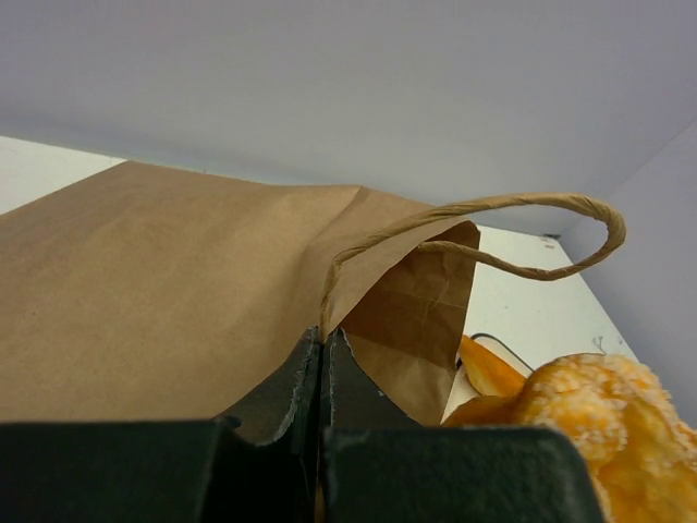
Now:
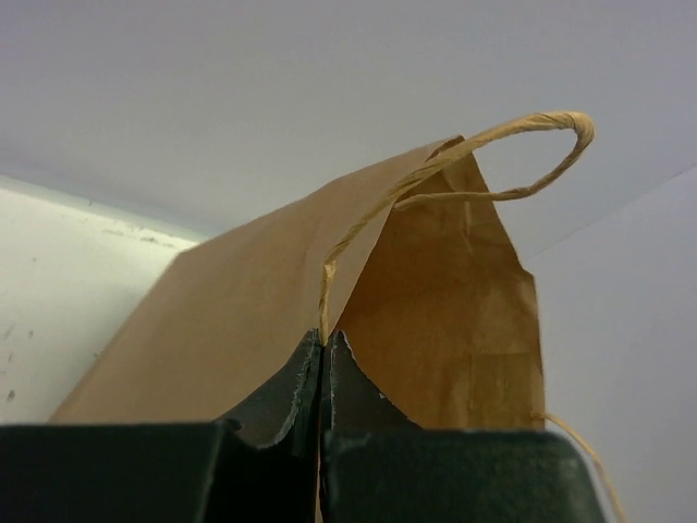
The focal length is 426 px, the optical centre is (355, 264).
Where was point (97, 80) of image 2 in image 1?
[190, 53]
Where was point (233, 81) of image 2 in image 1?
[293, 24]
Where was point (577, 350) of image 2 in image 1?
out of view
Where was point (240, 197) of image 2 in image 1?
[324, 146]
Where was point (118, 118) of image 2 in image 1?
[211, 86]
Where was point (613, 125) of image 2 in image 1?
out of view
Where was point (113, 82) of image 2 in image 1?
[202, 52]
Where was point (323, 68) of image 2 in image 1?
out of view
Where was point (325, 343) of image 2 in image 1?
on the gripper
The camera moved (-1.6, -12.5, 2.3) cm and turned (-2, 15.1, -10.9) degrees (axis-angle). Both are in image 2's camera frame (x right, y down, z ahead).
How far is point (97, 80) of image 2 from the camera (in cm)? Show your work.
Same point in image 1: (190, 53)
Lens distortion: small
Corrected for the turn = (190, 53) rotated by (2, -15.1, 10.9) degrees = (93, -42)
Parallax in y = -42 - 80 = -122 px
Pixels from centre = -42 - 264 = -306 px
Depth = (focal length * move down - pixels from centre * move ahead) / parallax = (426 * (-12.5) - (-306) * 2.3) / (-122) = (-5325 - (-703.8)) / (-122) = -4621.2 / (-122) = 37.9 cm
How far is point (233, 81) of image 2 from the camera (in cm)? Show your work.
Same point in image 1: (293, 24)
Lens distortion: small
Corrected for the turn = (293, 24) rotated by (2, -15.1, 10.9) degrees = (223, -31)
Parallax in y = -31 - 81 = -112 px
Pixels from centre = -31 - 264 = -295 px
Depth = (focal length * move down - pixels from centre * move ahead) / parallax = (426 * (-12.5) - (-295) * 2.3) / (-112) = (-5325 - (-678.5)) / (-112) = -4646.5 / (-112) = 41.5 cm
